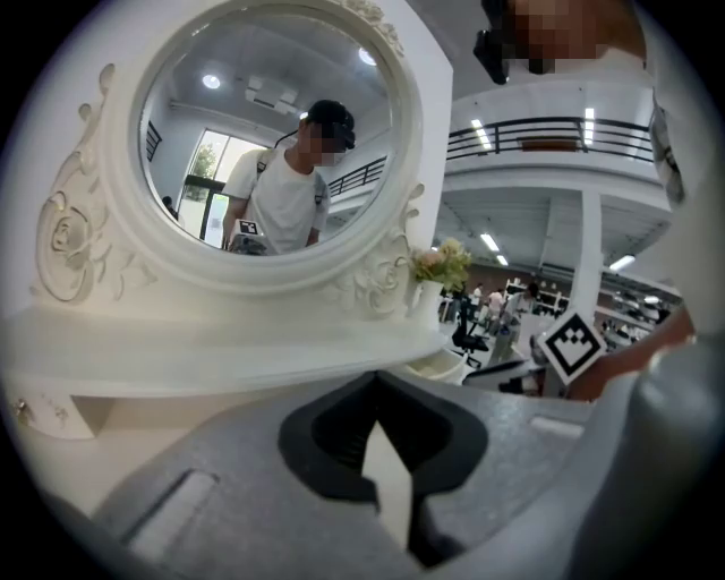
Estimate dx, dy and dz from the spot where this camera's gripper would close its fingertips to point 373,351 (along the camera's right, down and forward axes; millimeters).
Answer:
(0, 44, 139)

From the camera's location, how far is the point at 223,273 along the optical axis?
180mm

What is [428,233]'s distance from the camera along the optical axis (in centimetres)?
49.5

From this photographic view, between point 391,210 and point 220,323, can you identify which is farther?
point 391,210

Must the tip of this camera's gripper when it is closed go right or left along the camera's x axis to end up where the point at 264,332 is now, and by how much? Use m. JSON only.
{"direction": "left", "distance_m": 0.155}

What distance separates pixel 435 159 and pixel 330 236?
1.459 ft

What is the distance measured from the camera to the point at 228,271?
183 millimetres

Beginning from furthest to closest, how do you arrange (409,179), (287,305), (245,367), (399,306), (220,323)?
(399,306), (409,179), (287,305), (220,323), (245,367)

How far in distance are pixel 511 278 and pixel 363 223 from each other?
20.635 feet

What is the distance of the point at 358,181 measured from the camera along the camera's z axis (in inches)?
11.74

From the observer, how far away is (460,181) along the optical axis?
2.270 m

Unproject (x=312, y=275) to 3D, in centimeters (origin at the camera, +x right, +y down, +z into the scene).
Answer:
(-9.0, -1.9, 26.6)

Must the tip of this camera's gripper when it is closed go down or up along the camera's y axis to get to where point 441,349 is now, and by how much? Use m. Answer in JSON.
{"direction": "down", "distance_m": 0.076}

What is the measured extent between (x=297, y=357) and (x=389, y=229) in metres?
0.290

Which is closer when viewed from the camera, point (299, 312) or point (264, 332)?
point (264, 332)

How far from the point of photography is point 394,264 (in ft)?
1.282

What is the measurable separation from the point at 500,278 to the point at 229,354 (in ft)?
21.014

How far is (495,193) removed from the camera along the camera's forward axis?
6.683 ft

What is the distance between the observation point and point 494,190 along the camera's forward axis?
78.38 inches

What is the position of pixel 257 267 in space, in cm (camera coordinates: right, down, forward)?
(-14.9, -2.7, 20.7)

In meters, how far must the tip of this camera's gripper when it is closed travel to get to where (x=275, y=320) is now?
0.204

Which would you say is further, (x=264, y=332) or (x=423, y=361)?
(x=423, y=361)

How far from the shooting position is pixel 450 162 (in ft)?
7.519

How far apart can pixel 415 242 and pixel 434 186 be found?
20.3 centimetres

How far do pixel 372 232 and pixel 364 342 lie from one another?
202mm

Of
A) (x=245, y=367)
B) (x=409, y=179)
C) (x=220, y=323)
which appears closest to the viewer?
(x=245, y=367)

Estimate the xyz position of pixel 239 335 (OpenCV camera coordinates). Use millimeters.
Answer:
(-167, 63, 187)
